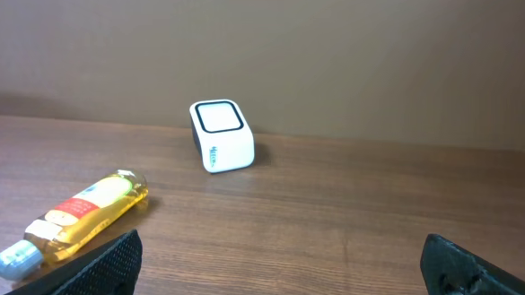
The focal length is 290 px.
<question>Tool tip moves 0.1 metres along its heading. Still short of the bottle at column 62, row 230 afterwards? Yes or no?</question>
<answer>Yes</answer>
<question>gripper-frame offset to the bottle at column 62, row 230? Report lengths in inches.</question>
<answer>9.0 to the left, 5.4 down, 6.3 forward</answer>
